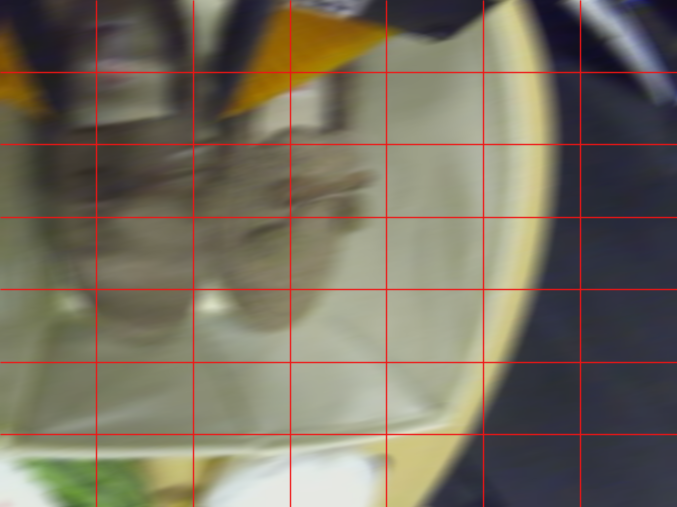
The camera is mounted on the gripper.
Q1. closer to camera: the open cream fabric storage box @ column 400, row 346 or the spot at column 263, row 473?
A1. The open cream fabric storage box @ column 400, row 346.

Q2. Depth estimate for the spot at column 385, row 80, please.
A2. Around 22.5 cm.

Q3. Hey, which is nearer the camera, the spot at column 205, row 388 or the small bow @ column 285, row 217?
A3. The spot at column 205, row 388.

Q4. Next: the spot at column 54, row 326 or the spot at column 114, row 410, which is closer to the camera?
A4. The spot at column 114, row 410.

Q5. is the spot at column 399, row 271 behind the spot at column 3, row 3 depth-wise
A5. Yes.

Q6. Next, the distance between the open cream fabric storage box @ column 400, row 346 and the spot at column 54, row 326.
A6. Around 18.7 cm.

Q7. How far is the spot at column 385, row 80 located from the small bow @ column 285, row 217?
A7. Around 10.6 cm.

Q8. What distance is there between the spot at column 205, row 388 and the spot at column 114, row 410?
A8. Around 4.3 cm.

